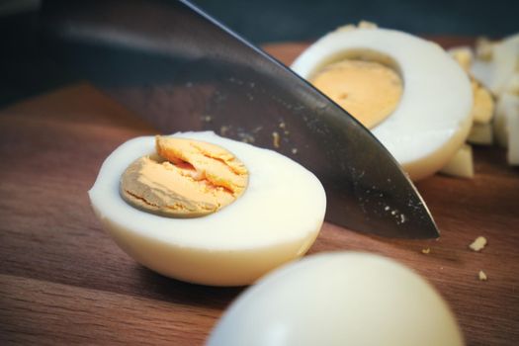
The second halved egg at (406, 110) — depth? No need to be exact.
Approximately 25 cm.
